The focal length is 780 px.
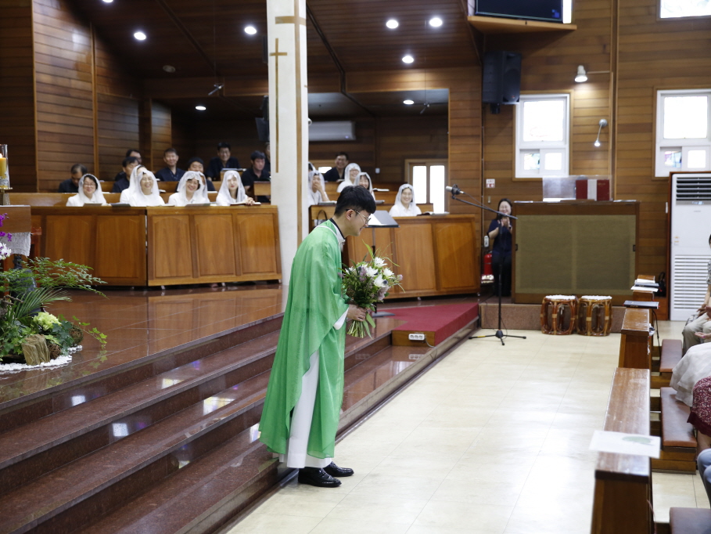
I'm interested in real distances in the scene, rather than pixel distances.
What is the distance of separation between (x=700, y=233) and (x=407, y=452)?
7.04 meters

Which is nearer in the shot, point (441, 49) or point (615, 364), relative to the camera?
point (615, 364)

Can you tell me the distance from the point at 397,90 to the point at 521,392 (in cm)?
736

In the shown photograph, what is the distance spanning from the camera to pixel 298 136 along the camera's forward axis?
8.92 metres

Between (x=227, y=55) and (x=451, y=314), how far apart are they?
6465mm

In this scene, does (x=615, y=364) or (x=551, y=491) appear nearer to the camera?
(x=551, y=491)

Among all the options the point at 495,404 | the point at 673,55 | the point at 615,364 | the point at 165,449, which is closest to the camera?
the point at 165,449

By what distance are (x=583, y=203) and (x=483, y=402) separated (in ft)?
13.7

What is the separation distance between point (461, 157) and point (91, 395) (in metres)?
8.67

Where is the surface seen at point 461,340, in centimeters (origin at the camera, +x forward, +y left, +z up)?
(833, -112, -79)

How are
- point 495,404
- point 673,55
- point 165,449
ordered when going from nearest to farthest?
point 165,449, point 495,404, point 673,55

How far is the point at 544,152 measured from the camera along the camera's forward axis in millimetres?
11557

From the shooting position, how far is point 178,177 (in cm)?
1128

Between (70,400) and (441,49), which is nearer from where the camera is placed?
(70,400)

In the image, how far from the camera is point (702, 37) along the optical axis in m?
10.7

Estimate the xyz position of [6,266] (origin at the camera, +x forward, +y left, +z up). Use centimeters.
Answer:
(594, 267, 0)

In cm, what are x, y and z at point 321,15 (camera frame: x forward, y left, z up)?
(1106, 49, 356)

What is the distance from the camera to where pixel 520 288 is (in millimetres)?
9295

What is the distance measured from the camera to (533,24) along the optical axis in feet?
35.8

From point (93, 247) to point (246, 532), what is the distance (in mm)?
5771

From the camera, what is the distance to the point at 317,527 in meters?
3.36

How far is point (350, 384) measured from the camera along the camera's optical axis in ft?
18.6

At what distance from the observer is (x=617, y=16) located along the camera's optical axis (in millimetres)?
10984
